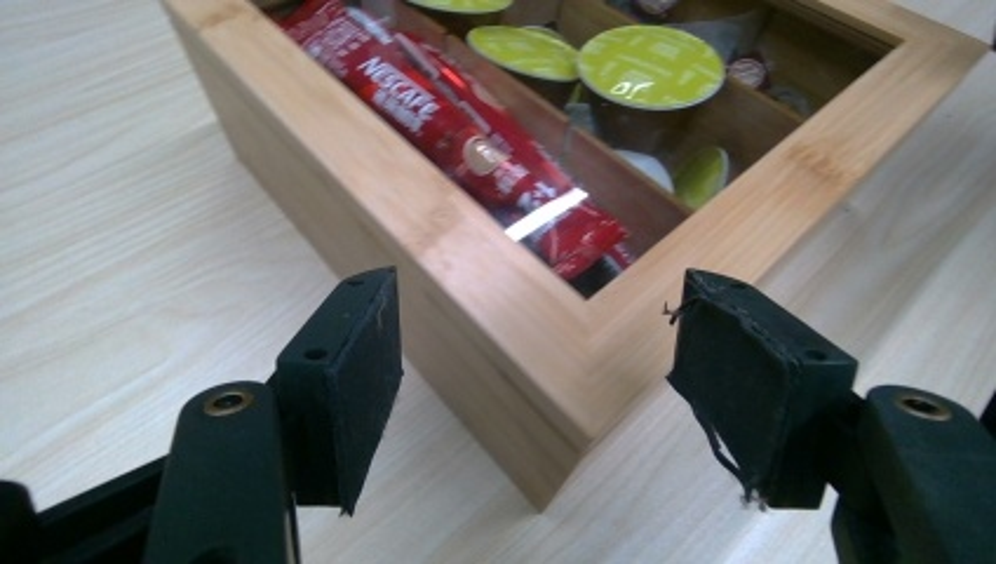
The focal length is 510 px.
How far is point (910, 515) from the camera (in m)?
0.05
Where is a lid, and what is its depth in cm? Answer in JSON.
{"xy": [649, 64], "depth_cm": 18.7}
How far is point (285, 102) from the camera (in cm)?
16.0
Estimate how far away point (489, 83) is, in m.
0.19
